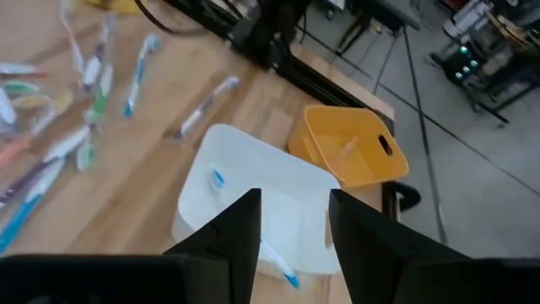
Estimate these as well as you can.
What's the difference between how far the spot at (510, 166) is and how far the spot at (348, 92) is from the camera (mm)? 2976
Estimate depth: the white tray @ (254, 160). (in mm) 382
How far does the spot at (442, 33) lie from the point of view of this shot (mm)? 4921
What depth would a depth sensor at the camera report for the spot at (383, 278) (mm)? 65
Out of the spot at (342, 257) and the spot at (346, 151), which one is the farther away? spot at (346, 151)
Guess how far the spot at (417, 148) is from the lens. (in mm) 2772
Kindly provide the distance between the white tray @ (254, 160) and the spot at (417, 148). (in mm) 2832
